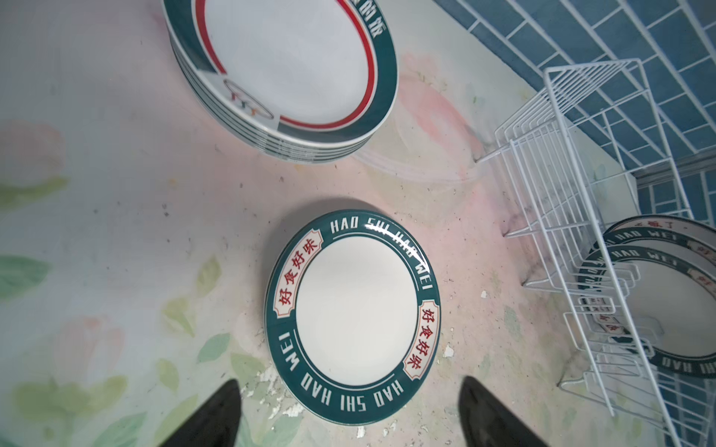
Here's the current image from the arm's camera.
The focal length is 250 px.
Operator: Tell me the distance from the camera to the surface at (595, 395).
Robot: ~42 centimetres.
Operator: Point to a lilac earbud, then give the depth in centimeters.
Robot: I can't answer that: there isn't a lilac earbud in the photo.
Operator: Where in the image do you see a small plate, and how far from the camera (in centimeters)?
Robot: (354, 309), 26 centimetres
